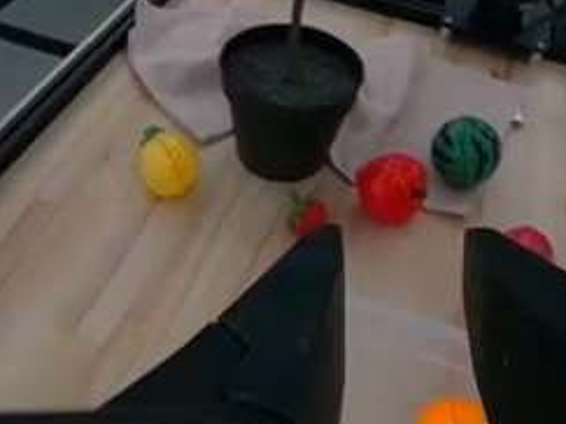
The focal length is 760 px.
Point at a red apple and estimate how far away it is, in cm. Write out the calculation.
Pixel: (390, 187)
Endpoints: (391, 154), (391, 224)
Span in pixels = 224 - 154 = 70 px
Physical span: about 5.7 cm
Depth = focal length * physical span / span in pixels = 760 * 5.7 / 70 = 61.9 cm
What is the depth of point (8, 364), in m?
0.496
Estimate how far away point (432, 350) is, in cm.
55.4
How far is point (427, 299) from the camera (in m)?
0.589
